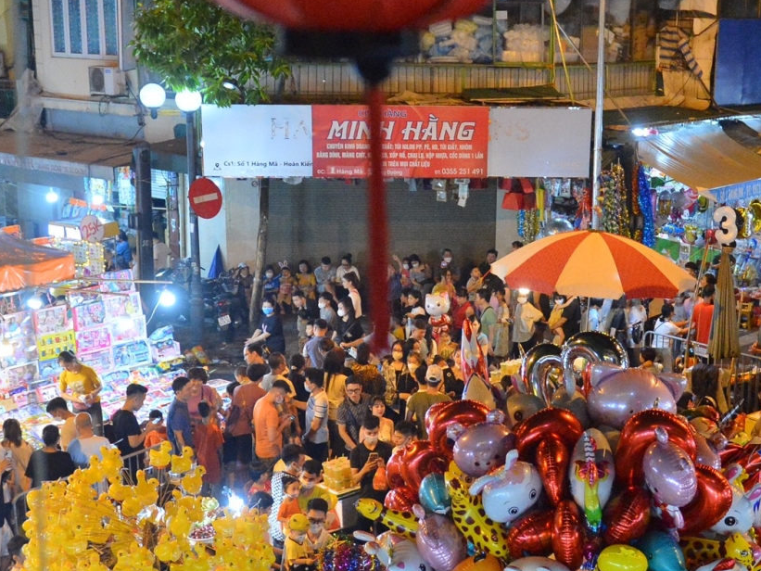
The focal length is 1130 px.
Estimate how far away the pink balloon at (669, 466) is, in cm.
551.2
